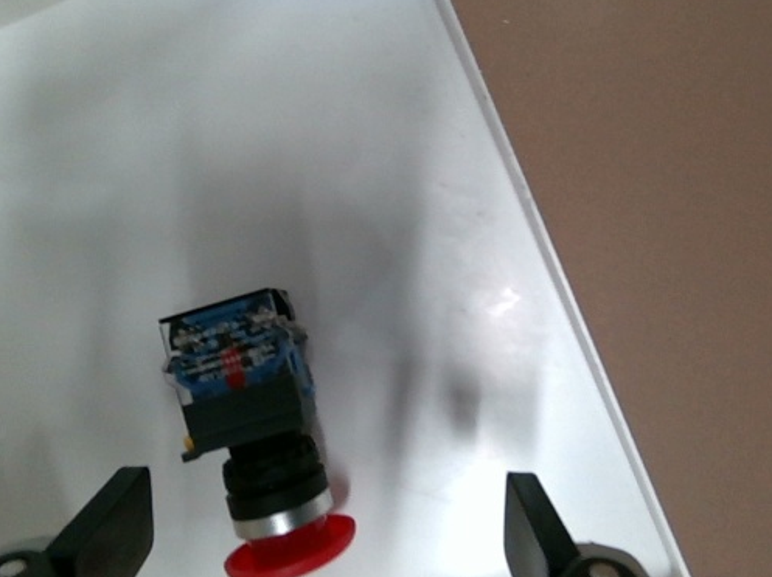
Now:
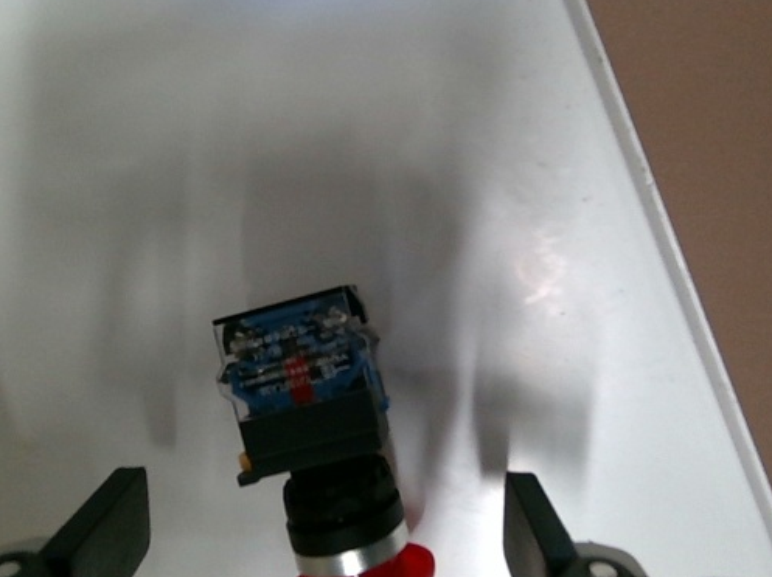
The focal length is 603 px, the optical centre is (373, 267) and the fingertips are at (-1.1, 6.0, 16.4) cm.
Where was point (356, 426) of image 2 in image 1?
[282, 406]
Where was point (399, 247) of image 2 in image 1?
[324, 256]
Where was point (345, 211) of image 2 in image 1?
[277, 226]
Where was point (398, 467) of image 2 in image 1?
[324, 444]
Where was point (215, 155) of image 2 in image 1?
[168, 175]
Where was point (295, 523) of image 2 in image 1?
[233, 494]
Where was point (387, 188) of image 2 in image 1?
[313, 203]
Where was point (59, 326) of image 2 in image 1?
[27, 331]
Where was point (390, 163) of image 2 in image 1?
[316, 182]
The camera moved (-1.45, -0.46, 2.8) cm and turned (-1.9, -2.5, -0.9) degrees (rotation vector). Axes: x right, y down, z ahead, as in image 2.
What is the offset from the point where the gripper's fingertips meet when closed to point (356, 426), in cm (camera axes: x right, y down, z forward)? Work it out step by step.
Same point in image 1: (282, 406)
Lens distortion: small
With the camera's turn undone = (282, 406) rotated by (1.9, 2.5, 0.9) degrees = (307, 383)
Parallax in x = 307 − 356 = -49 px
Pixels from centre = 307 − 373 = -66 px
Depth = (focal length × move right − pixels from centre × move ahead) ÷ parallax = (603 × (-1.45) − (-66) × 2.8) ÷ (-49) = (-874.35 − (-184.8)) ÷ (-49) = -689.55 ÷ (-49) = 14.1 cm
Right of the camera = (x − centre x) × depth ÷ focal length = (356 − 373) × 14.1 ÷ 603 = -0.4 cm
Down from the camera = (y − centre y) × depth ÷ focal length = (426 − 267) × 14.1 ÷ 603 = 3.7 cm
Offset = (right, down, depth) − fingertips = (-0.4, 3.7, 14.1) − (-1.1, 6.0, 16.4) = (0.7, -2.3, -2.3) cm
Is that point where the fingertips would close? no
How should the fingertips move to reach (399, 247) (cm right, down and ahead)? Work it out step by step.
Same point in image 1: (324, 256)
Lens distortion: small
With the camera's turn undone = (324, 256) rotated by (1.9, 2.5, 0.9) degrees = (351, 235)
Parallax in x = 351 − 399 = -48 px
Pixels from centre = 351 − 373 = -22 px
Depth = (focal length × move right − pixels from centre × move ahead) ÷ parallax = (603 × (-1.45) − (-22) × 2.8) ÷ (-48) = (-874.35 − (-61.6)) ÷ (-48) = -812.75 ÷ (-48) = 16.9 cm
Right of the camera = (x − centre x) × depth ÷ focal length = (399 − 373) × 16.9 ÷ 603 = 0.7 cm
Down from the camera = (y − centre y) × depth ÷ focal length = (247 − 267) × 16.9 ÷ 603 = -0.6 cm
Offset = (right, down, depth) − fingertips = (0.7, -0.6, 16.9) − (-1.1, 6.0, 16.4) = (1.8, -6.6, 0.5) cm
Is that point where the fingertips would close? no
